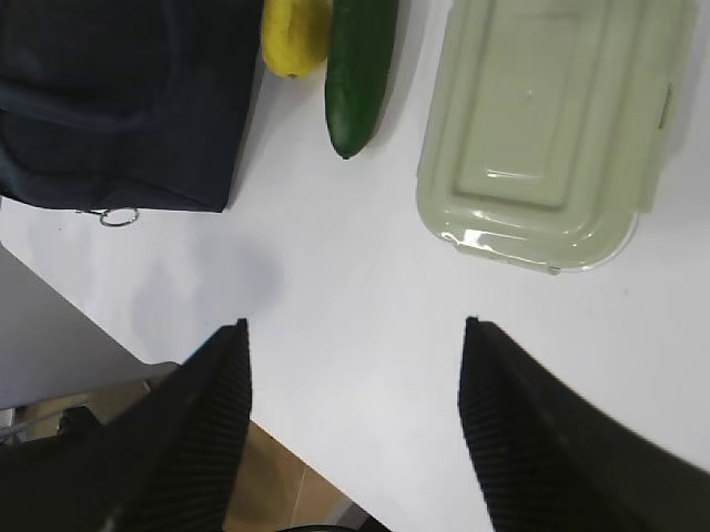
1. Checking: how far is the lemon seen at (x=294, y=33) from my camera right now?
The camera is 363 mm from the lemon seen at (x=294, y=33).
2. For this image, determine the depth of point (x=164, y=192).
About 406 mm from the camera.
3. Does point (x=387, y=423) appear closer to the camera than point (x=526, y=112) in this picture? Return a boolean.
False
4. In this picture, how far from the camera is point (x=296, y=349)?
Around 414 mm.
